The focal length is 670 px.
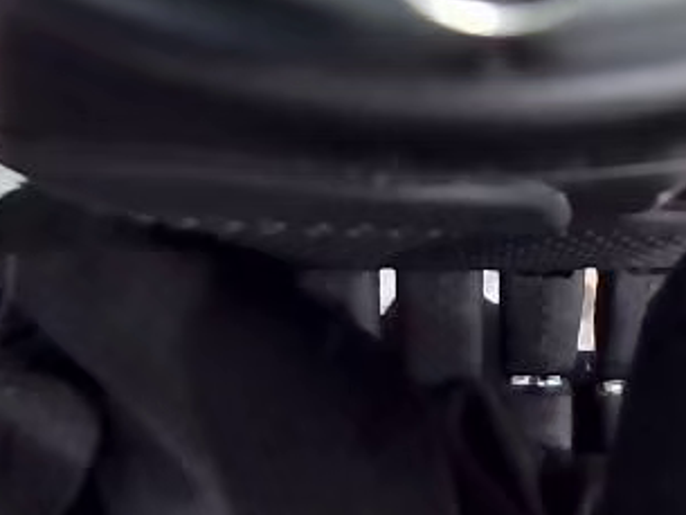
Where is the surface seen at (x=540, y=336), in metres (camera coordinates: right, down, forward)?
(0.033, 0.013, 0.111)

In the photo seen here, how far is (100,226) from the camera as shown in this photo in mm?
85

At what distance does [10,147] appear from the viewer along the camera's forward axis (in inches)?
2.64

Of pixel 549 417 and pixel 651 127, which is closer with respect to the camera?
pixel 651 127

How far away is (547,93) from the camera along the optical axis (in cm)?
4.9

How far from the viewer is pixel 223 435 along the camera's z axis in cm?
7.6

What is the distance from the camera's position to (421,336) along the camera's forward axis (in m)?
0.11

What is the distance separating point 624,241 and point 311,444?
4.2cm

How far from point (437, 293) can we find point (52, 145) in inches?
2.27

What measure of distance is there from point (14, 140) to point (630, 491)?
0.202ft

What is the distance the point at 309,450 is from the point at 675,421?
43 mm

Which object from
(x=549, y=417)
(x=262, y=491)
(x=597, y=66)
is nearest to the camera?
(x=597, y=66)

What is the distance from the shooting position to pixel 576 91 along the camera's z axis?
0.05m

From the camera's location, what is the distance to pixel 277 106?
0.06 m

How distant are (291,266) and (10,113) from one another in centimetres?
3.7

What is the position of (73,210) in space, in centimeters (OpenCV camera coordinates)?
(-2.9, -0.4, 8.5)

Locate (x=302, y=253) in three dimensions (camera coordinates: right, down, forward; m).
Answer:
(-0.005, 0.000, 0.087)

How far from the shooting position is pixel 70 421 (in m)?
0.08

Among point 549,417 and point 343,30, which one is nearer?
point 343,30

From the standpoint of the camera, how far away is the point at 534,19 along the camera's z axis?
46 mm

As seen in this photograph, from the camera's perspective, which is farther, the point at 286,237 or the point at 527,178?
the point at 286,237

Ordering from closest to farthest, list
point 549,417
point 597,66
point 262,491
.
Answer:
point 597,66 < point 262,491 < point 549,417
